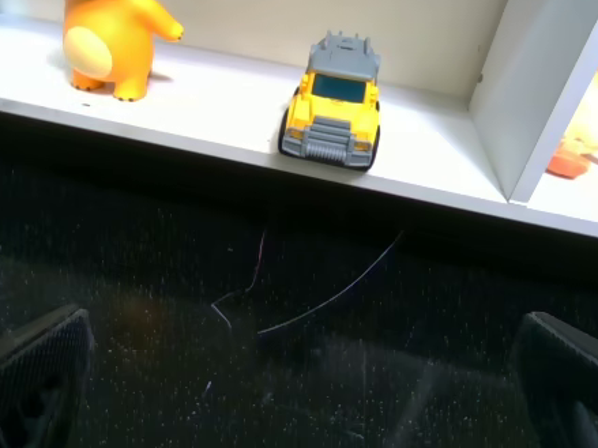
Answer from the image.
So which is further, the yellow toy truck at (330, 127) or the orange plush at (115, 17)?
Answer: orange plush
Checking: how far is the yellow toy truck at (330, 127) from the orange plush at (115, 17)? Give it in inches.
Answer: 6.8
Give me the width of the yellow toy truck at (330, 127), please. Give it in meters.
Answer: 0.054
